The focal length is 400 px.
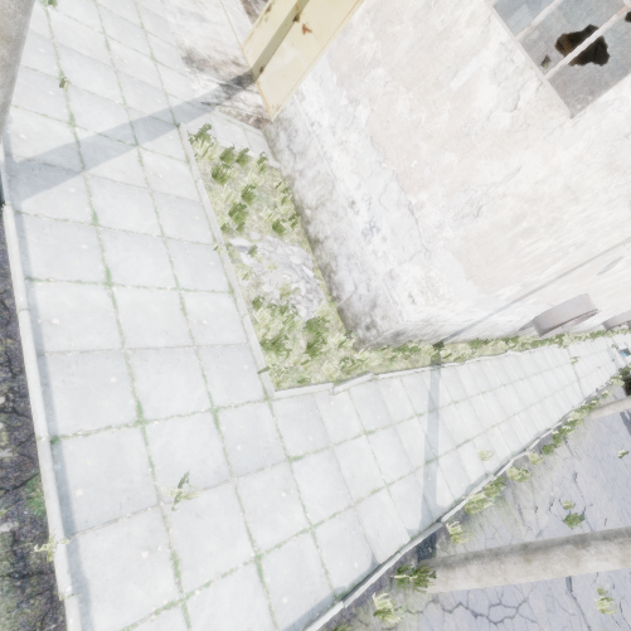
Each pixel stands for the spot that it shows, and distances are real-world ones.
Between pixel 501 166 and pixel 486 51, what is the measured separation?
206 cm

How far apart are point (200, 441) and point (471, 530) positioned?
6.33m

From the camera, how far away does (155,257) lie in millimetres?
6508

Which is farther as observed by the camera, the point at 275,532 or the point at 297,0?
the point at 297,0

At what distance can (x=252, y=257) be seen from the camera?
800cm

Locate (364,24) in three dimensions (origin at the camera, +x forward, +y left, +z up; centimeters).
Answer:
(870, -107, 615)

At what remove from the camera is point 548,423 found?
1456 centimetres

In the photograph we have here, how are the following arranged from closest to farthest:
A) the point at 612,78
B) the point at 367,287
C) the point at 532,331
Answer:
the point at 367,287
the point at 532,331
the point at 612,78

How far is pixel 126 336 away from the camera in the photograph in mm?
5513

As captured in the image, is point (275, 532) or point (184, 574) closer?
point (184, 574)

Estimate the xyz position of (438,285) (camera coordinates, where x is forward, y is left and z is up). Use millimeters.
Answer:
(7391, -2312, 555)

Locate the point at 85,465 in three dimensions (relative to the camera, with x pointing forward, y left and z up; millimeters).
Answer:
(4445, 2471, -1623)

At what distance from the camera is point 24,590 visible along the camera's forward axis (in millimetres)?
3655

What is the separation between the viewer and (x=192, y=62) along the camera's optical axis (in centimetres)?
1024

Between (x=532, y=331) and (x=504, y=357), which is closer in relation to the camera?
(x=504, y=357)

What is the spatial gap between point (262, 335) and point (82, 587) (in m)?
4.14

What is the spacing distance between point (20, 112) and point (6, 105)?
2.84 meters

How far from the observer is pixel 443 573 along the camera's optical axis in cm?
633

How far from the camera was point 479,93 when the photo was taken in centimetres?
696

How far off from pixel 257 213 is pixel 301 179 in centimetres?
173

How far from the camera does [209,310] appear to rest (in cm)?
667

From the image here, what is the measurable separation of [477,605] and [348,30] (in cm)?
1203

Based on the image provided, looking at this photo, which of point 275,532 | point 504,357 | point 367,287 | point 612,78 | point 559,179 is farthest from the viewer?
point 612,78
